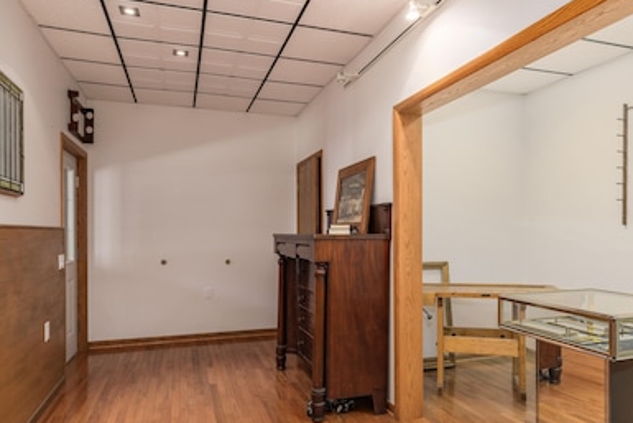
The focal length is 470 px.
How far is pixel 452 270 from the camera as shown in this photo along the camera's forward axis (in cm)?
432

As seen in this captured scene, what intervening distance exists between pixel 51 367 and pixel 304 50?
3.03 m

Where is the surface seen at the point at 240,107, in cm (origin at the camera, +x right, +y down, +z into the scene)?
(-83, -113, 538)

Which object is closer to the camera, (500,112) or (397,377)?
(397,377)

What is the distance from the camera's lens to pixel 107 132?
513cm

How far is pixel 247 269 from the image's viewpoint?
5.47 meters

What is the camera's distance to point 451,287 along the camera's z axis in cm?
378

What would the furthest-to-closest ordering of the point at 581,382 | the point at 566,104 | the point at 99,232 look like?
the point at 99,232
the point at 566,104
the point at 581,382

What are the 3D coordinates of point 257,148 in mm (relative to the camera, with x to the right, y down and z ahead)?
(-678, -711, 5611)

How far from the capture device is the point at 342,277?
3.08m

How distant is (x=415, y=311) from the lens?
2.98m

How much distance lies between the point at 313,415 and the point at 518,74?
328 cm

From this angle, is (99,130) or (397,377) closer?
(397,377)

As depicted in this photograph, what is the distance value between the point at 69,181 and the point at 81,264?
0.83 metres

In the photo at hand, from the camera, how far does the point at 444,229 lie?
434cm

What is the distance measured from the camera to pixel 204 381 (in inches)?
151

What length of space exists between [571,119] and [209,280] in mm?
4009

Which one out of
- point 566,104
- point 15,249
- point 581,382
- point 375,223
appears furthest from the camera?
point 566,104

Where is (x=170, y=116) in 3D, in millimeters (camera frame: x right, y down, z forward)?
(-1592, -1026, 5345)

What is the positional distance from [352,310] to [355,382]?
492mm

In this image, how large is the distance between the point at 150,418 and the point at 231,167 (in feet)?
10.2

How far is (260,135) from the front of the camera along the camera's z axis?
5638mm
